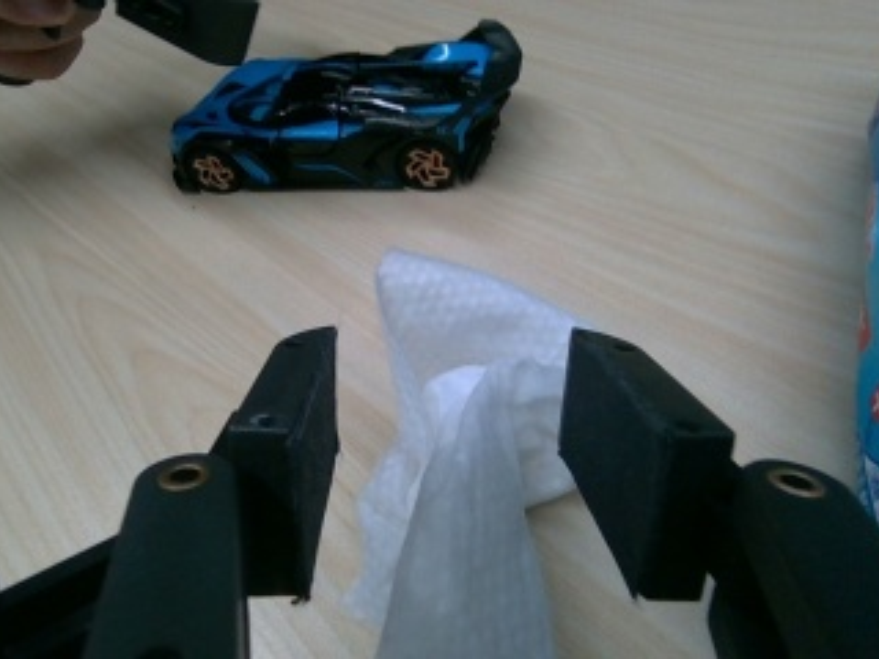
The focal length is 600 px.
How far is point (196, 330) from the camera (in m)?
0.201
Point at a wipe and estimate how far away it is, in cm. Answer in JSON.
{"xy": [457, 341], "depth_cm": 12.7}
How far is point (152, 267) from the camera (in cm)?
22.7
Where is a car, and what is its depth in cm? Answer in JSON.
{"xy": [344, 124], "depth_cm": 22.1}
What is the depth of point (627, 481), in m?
0.075
